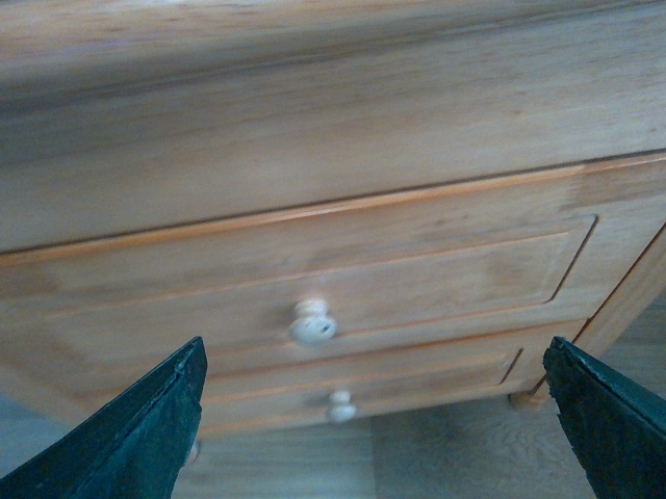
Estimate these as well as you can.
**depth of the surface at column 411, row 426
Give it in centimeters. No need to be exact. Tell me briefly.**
Depth: 49 centimetres.

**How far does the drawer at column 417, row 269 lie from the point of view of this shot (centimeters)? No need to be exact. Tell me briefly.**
Roughly 21 centimetres from the viewpoint.

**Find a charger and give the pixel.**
I can't see the charger here.

